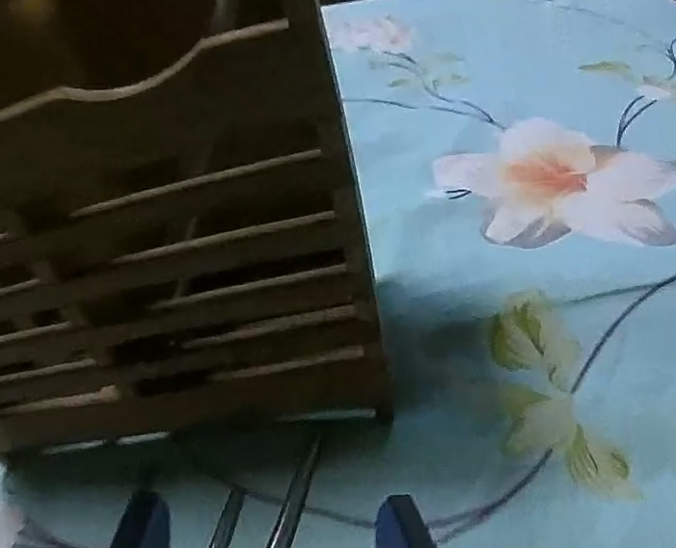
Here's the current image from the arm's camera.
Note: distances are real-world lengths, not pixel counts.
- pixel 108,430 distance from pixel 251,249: 8.4 cm
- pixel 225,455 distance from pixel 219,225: 7.7 cm
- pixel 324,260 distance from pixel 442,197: 11.8 cm
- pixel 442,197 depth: 24.1 cm
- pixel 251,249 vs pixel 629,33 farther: pixel 629,33
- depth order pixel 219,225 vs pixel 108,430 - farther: pixel 108,430
